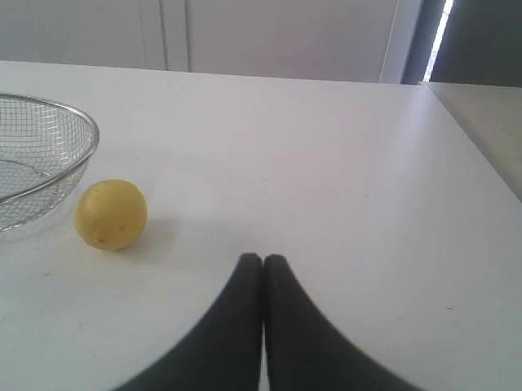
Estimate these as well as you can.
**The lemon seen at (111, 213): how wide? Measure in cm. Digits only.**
5.8

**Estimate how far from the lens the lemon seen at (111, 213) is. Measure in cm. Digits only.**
32.0

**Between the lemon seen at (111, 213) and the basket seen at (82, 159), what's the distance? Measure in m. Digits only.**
0.091

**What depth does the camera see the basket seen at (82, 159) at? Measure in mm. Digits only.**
380

